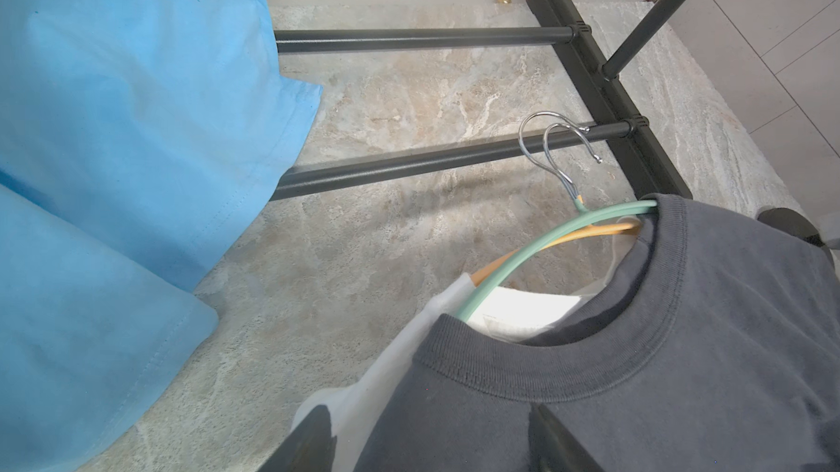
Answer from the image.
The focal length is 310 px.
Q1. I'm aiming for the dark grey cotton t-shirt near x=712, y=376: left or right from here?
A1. Hmm, right.

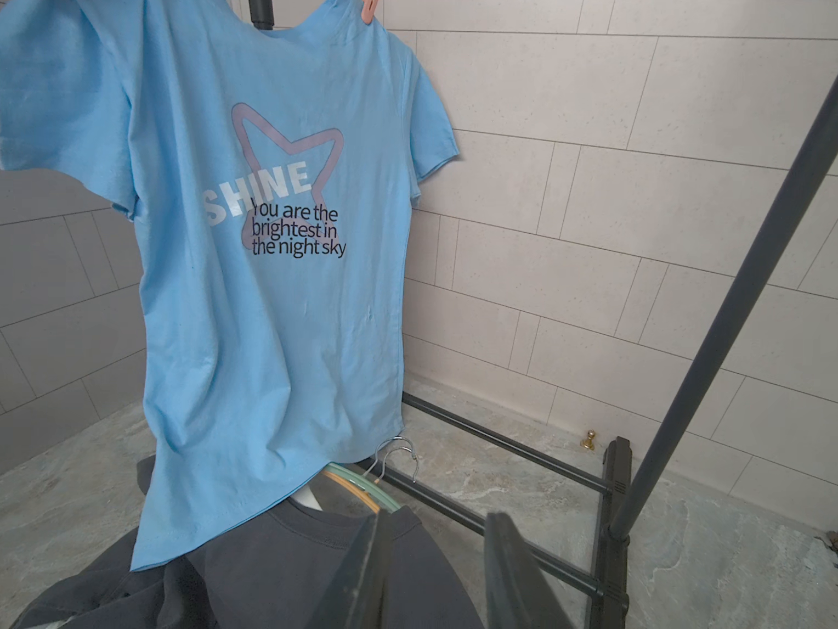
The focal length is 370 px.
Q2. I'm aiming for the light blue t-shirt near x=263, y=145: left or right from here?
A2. Hmm, left.

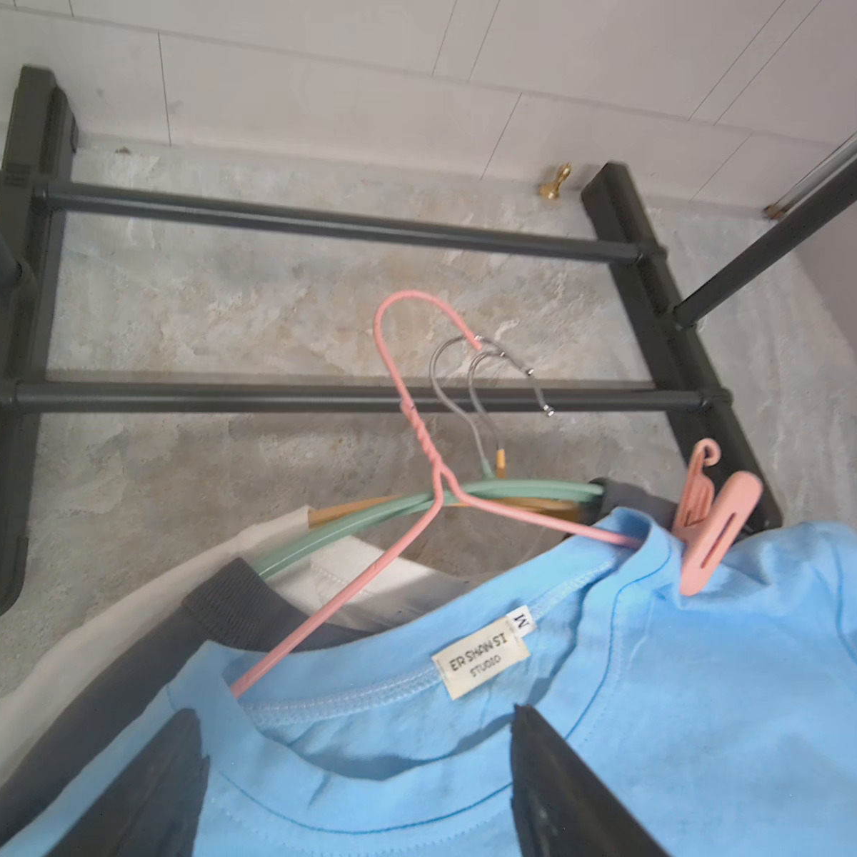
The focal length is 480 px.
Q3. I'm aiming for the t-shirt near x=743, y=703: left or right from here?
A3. Hmm, right.

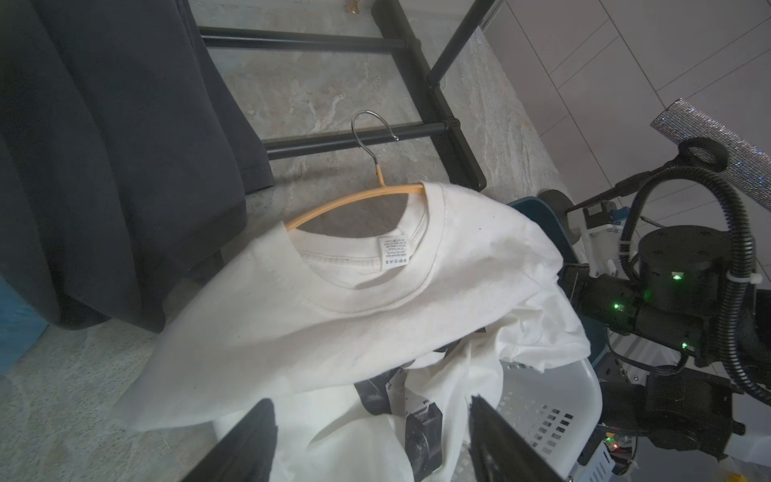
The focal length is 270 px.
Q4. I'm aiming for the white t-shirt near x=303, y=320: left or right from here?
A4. Hmm, left.

